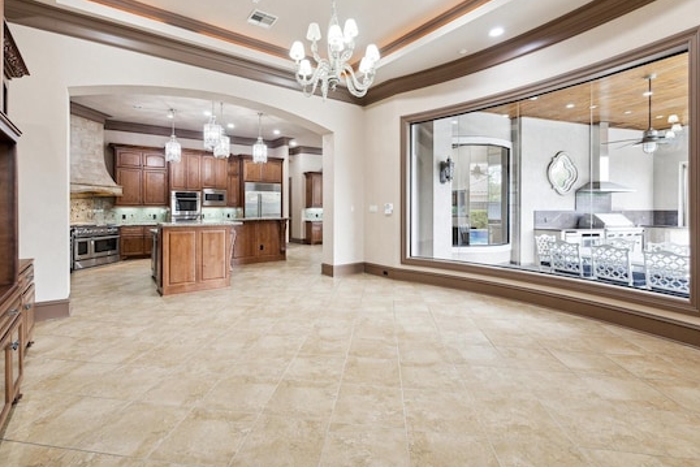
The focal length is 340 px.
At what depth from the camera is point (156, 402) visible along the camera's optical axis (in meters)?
2.07

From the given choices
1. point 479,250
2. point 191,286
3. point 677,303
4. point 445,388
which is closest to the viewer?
point 445,388

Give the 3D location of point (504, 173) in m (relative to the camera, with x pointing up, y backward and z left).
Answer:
(1.16, -6.66, -2.93)

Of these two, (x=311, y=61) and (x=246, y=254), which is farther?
(x=246, y=254)

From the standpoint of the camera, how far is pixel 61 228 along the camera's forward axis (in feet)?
11.5

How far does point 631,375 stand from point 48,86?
588cm

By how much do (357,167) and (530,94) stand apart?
2901 mm

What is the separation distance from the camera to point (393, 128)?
5784 mm

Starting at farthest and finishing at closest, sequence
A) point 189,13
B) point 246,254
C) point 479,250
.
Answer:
point 246,254
point 479,250
point 189,13

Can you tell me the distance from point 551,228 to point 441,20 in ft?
14.4

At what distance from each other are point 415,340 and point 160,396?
6.85ft

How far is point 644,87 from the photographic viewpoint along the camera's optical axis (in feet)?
14.8

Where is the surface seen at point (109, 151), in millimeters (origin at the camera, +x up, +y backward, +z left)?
(2003, -7838, 5865)

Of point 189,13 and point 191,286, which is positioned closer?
point 189,13

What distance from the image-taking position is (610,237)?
5095 millimetres

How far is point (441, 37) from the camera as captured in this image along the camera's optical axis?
4170 mm

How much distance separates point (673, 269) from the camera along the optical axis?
3508 mm

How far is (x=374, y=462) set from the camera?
5.45 ft

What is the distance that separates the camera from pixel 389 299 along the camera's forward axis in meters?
4.57

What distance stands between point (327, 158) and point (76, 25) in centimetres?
378

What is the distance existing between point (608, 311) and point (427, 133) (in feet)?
11.7

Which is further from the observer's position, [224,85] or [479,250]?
[479,250]

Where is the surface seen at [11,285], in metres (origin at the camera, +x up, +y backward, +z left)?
(-0.30, -1.85, 1.95)
